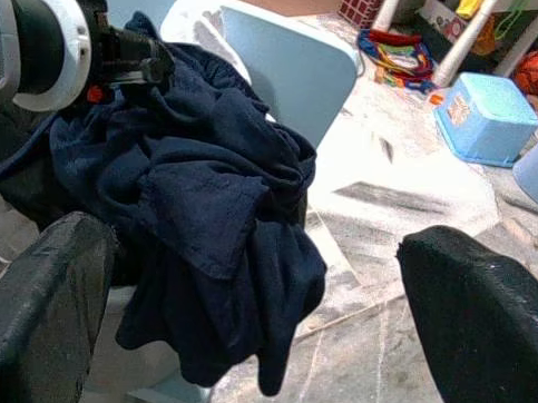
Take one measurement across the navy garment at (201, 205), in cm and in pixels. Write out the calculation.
Real span ~ 22.3 cm
Opposite edges: (158, 89), (271, 394)
Span in the image = sqrt((271 - 158)**2 + (394 - 89)**2) = 325 px
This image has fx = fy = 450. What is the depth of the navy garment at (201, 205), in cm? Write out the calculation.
Distance from the camera = focal length * real span / span in the image = 450 * 22.3 / 325 = 30.9 cm
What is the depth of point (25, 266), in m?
0.073
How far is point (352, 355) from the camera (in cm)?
96.9
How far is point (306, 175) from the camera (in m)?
0.347
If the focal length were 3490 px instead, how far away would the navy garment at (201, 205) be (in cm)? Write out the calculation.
Distance from the camera = focal length * real span / span in the image = 3490 * 22.3 / 325 = 239.5 cm
